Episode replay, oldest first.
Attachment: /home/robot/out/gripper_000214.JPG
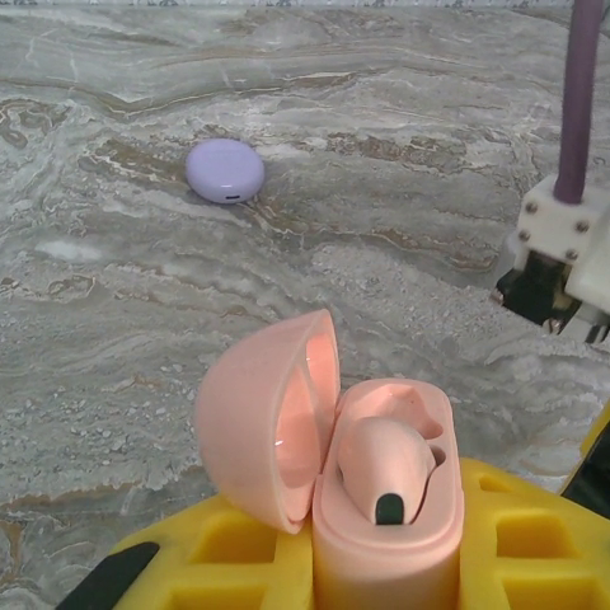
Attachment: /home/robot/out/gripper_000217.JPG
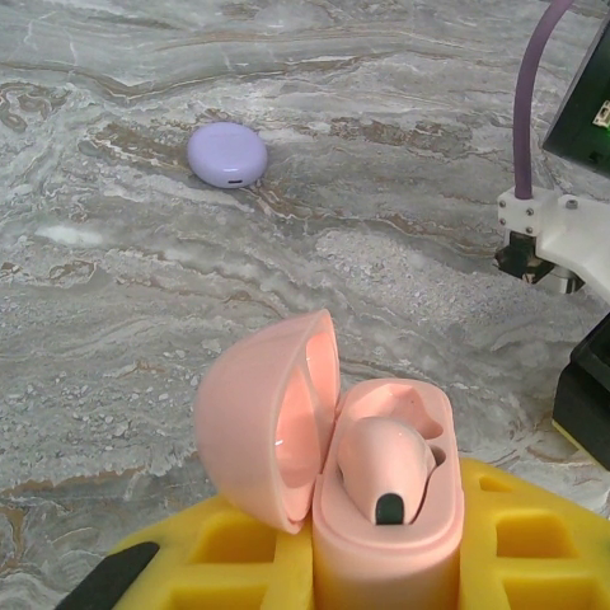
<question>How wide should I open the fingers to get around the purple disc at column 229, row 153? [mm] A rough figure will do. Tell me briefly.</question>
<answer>Around 49 mm, I'd say.</answer>
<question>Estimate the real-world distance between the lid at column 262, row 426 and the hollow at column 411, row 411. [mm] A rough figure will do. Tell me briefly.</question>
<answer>It comes to 38 mm.</answer>
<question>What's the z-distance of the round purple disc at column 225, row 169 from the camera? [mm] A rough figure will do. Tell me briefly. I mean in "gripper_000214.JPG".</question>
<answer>Roughly 314 mm.</answer>
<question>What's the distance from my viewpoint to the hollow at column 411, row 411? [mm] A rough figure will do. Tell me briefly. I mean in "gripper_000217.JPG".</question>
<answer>About 92 mm.</answer>
